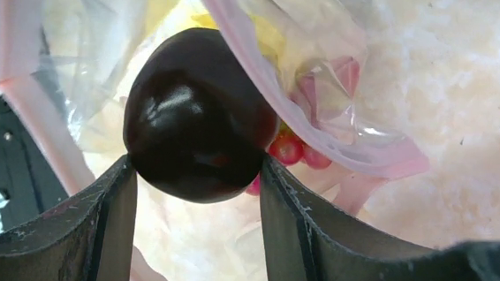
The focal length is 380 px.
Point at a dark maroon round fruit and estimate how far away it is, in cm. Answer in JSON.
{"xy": [201, 120], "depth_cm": 12.0}
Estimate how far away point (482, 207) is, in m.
0.32
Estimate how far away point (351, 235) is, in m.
0.08
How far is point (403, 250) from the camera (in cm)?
6.6
